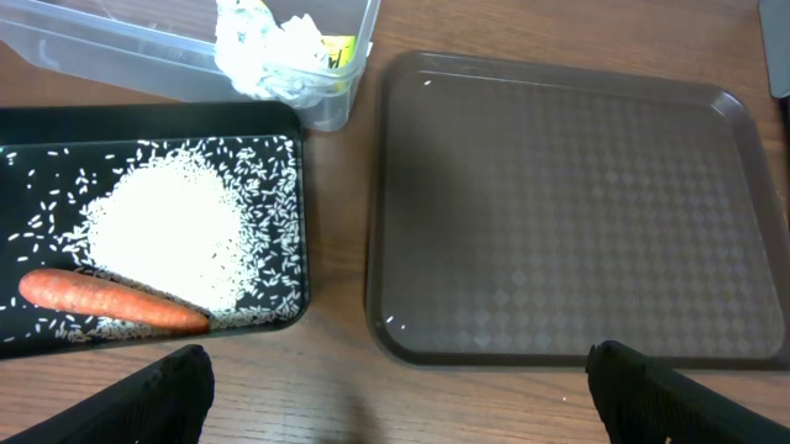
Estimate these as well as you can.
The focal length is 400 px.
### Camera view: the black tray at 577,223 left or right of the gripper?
Right

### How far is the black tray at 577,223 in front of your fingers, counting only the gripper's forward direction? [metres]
Approx. 0.268 metres

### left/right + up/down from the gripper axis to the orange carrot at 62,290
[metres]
0.241 metres to the left, then 0.097 metres down

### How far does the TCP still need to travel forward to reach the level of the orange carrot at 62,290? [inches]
Approx. 6.4 inches

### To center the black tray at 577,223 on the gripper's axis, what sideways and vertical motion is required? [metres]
0.168 metres to the right, then 0.094 metres down

